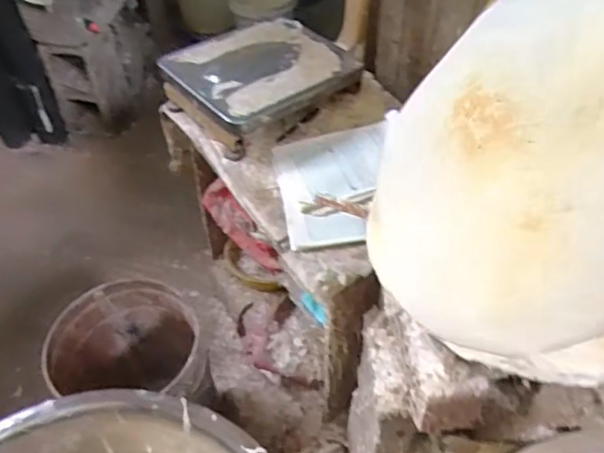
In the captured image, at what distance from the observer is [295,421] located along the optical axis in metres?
1.338

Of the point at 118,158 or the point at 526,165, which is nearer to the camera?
the point at 526,165

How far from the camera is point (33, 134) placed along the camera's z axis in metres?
1.909

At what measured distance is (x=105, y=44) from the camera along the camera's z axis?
185.7cm

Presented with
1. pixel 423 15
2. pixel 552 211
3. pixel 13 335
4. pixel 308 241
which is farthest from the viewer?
pixel 13 335

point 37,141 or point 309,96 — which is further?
point 37,141

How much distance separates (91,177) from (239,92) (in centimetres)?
109.1

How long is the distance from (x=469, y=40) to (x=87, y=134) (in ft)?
5.481

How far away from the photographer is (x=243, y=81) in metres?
1.091

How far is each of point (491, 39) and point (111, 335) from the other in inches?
39.61

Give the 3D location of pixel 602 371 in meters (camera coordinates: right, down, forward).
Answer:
(0.337, 0.163, 0.644)

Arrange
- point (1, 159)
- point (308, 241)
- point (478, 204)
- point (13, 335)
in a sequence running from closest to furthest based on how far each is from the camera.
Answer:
point (478, 204) → point (308, 241) → point (13, 335) → point (1, 159)

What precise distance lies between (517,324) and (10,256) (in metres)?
1.704

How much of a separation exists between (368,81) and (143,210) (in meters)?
0.979

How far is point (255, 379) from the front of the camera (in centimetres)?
143.9

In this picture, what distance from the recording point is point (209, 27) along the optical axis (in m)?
2.295

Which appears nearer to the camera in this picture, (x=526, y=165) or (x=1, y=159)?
(x=526, y=165)

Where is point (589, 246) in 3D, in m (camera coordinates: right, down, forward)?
(0.226, 0.016, 0.451)

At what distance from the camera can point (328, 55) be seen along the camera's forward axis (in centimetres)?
116.0

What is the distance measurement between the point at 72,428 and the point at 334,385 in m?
0.537

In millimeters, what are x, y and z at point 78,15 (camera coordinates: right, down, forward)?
(-662, -624, 1698)

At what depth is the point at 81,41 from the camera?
1.728 metres

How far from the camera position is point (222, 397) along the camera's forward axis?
56.06 inches
